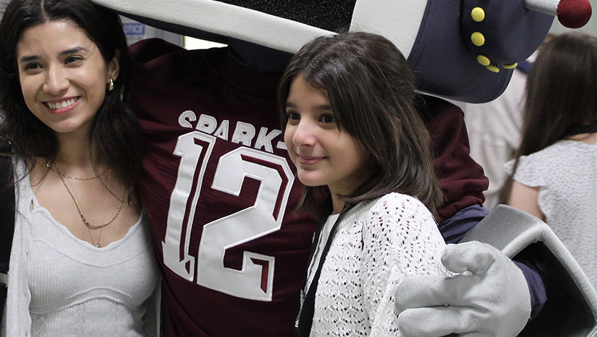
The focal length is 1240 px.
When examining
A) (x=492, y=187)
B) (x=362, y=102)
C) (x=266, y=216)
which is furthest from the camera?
(x=492, y=187)

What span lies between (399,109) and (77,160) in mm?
606

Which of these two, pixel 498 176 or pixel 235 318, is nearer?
pixel 235 318

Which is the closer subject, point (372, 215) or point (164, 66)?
point (372, 215)

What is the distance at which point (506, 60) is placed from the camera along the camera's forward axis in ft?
5.66

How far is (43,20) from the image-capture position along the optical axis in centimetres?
181

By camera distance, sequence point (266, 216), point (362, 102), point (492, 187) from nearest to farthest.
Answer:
point (362, 102) → point (266, 216) → point (492, 187)

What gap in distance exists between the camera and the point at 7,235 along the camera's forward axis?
1.80 meters

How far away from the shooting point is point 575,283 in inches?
66.0

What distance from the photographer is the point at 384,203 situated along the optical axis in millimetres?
1513

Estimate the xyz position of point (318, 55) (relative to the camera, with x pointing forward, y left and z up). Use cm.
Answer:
(154, -2, 14)

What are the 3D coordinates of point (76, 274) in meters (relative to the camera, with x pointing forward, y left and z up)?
(1.83, 0.33, -0.16)

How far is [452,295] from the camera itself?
4.63ft

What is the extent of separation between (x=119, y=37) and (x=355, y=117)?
539 millimetres

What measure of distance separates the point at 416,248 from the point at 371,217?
7 cm

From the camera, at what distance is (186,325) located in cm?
190

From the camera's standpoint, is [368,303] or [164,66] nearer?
[368,303]

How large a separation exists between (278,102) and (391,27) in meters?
0.19

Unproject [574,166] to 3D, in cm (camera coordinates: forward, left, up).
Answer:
(277, -61, 1)

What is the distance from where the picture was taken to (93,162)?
1.91 meters

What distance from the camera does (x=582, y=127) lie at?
9.25 feet

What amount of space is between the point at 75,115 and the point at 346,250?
51cm

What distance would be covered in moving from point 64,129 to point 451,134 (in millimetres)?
564
